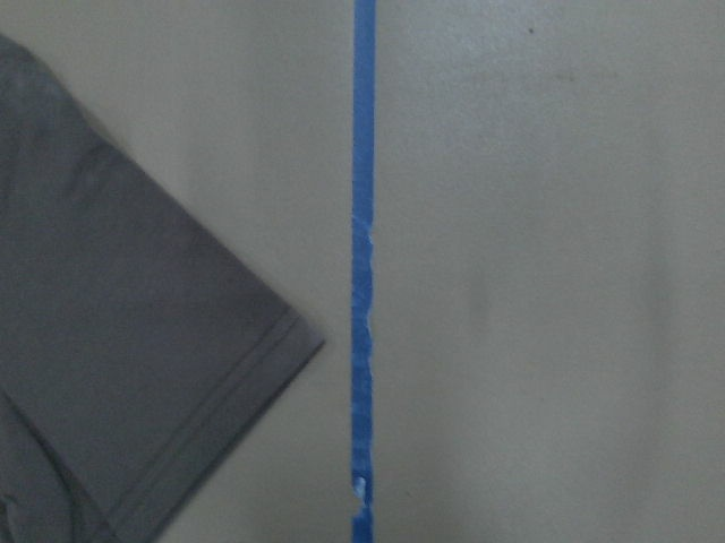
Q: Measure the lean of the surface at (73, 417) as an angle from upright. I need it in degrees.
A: 88
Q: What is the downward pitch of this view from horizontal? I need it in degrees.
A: 83
